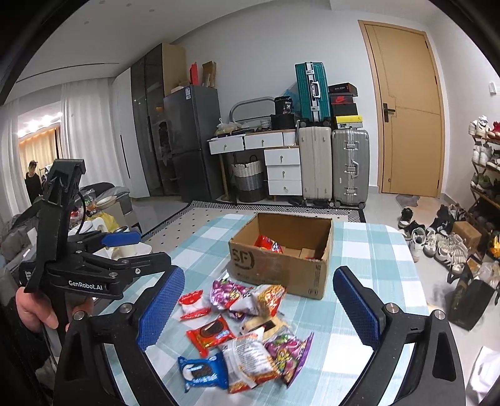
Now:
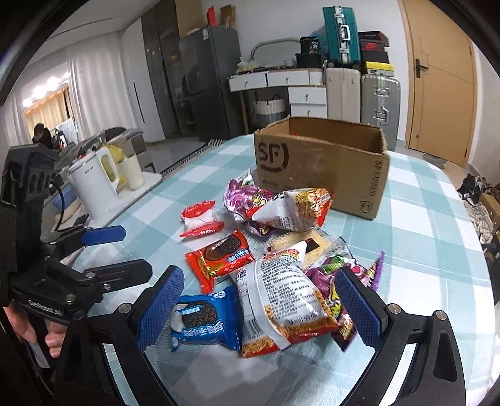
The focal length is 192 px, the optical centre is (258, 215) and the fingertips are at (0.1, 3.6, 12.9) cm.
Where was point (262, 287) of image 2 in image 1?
[236, 355]
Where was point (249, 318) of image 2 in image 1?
[231, 371]
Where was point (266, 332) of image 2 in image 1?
[241, 378]
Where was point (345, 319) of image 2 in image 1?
[288, 370]
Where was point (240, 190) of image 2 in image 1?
[220, 288]
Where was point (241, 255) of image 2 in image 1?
[224, 334]
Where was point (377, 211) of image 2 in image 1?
[323, 294]
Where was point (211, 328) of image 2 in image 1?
[210, 377]
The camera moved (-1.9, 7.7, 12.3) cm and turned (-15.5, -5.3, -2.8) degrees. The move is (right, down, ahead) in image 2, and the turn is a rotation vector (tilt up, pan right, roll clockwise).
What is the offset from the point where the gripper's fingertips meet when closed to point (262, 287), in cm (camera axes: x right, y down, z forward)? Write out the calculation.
Same point in image 1: (236, 355)
Lens distortion: too large to triangulate
Depth by eye ≈ 14.8 cm
Right of the camera ≈ 0.3 cm
Down from the camera ≈ 5.8 cm
From the fingertips = (right, down, depth) − fingertips = (0.3, 5.8, 14.8) − (0.1, 3.6, 12.9) = (0.2, 2.2, 1.9) cm
Between the fingers? no
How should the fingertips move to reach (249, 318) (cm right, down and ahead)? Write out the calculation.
Same point in image 1: (231, 371)
Lens distortion: too large to triangulate
Depth by eye ≈ 14.0 cm
Right of the camera ≈ -0.7 cm
Down from the camera ≈ 8.3 cm
From the fingertips = (right, down, depth) − fingertips = (-0.7, 8.3, 14.0) − (0.1, 3.6, 12.9) = (-0.8, 4.7, 1.1) cm
Between the fingers? no
